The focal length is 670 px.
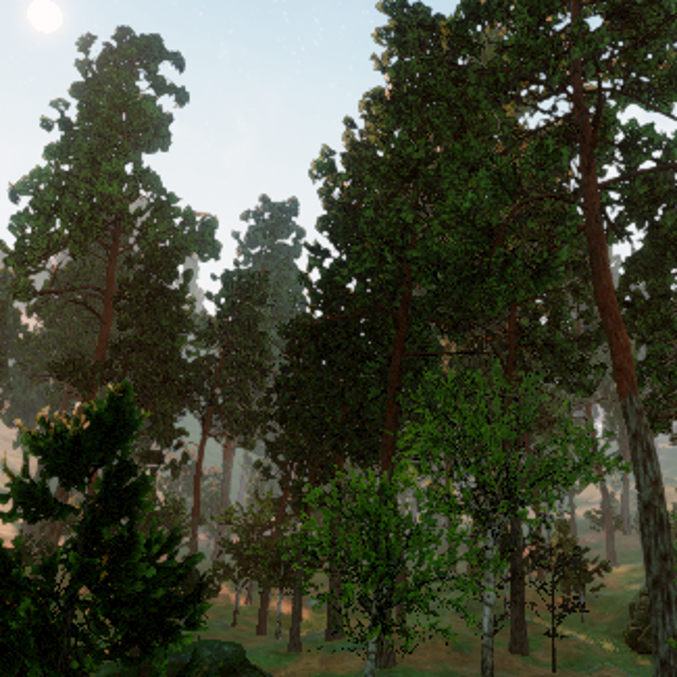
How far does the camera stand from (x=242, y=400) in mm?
61855

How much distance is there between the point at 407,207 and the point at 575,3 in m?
17.7

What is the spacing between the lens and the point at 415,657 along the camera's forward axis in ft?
133

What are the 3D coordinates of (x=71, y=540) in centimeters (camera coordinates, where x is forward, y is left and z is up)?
(1851, 689, -514)

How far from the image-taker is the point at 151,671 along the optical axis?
27.3m

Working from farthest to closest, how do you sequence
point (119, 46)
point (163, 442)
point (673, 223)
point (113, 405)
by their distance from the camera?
point (119, 46)
point (163, 442)
point (673, 223)
point (113, 405)

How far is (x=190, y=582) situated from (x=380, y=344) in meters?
21.0

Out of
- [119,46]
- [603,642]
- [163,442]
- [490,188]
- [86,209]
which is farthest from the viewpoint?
[119,46]

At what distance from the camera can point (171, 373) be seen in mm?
59380

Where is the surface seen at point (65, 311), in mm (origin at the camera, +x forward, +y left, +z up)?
(75121, 29541, 3469)

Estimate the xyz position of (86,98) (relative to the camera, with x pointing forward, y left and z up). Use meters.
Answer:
(65.66, 24.65, 23.97)

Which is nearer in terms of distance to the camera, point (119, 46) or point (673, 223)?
point (673, 223)

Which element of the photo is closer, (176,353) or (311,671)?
(311,671)

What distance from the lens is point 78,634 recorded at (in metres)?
16.9

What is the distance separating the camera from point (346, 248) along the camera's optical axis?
4986 centimetres

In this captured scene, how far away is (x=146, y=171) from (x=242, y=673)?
154ft

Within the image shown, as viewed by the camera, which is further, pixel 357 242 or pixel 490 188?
pixel 357 242

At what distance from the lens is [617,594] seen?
187 ft

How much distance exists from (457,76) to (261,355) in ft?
100

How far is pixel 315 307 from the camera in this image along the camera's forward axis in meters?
48.9

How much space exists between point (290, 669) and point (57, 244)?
1556 inches

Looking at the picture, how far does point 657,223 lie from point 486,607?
960 inches

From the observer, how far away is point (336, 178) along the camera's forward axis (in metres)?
51.1
